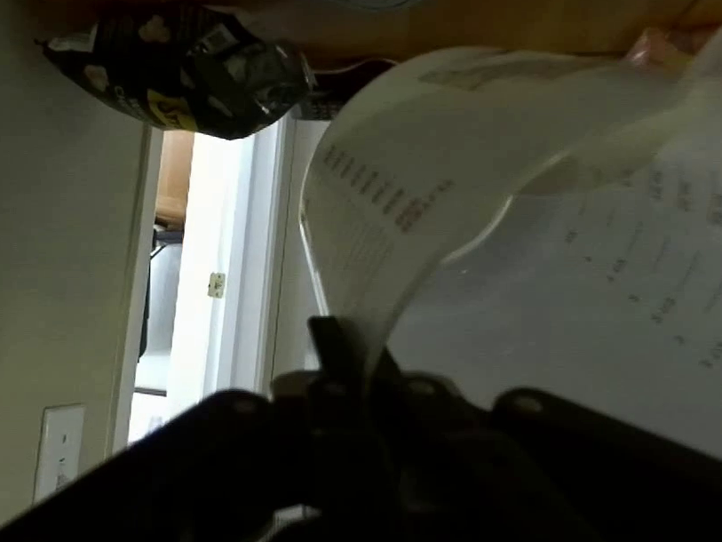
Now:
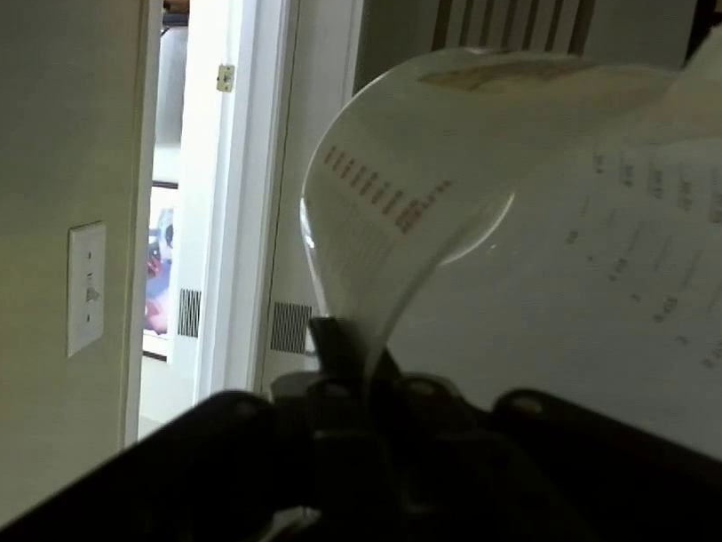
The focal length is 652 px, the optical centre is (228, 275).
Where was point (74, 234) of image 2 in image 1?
[49, 413]
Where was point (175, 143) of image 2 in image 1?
[166, 350]
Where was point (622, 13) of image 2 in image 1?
hidden
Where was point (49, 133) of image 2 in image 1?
[34, 306]
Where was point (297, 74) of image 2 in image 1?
[285, 282]
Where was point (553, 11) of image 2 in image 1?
hidden
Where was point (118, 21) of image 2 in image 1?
[112, 211]
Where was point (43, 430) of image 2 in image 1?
out of view
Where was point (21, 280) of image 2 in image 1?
out of view
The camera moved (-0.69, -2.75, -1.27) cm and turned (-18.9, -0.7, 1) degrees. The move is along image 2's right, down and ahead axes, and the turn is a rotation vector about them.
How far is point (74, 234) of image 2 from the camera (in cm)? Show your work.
Match in image 1: (49, 413)
Lens distortion: small
Without the rotation = (49, 413) rotated by (18.9, 0.7, -1) degrees = (61, 198)
Shift in y = 198 - 234 = -36 px
Pixels from centre = 198 - 275 = -77 px
Depth = (focal length × move down - pixels from centre × move ahead) / shift = (652 × (-2.75) - (-77) × (-1.27)) / (-36) = (-1793 - 97.79) / (-36) = -1890.79 / (-36) = 52.5 cm
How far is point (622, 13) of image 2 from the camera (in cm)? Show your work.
Match in image 1: hidden, so can't triangulate
Depth by eye ≈ 176.7 cm
